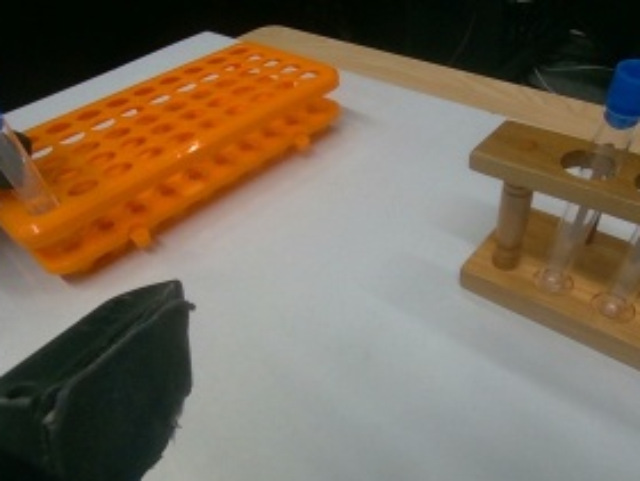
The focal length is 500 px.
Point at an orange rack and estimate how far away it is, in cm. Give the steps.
Location: (153, 149)
Edge pixels: (0, 224), (338, 82)
Size in pixels = sqrt((338 - 0)^2 + (224 - 82)^2) = 367 px
Actual size ≈ 23.7 cm
Depth = focal length * actual size / size in pixels = 500 * 23.7 / 367 = 32.3 cm
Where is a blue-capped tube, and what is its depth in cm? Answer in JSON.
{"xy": [636, 85], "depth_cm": 16.6}
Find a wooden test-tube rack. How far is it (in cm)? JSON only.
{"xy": [524, 153], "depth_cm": 20.8}
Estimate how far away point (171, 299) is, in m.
0.075
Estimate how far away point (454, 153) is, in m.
0.368
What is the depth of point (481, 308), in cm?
26.1
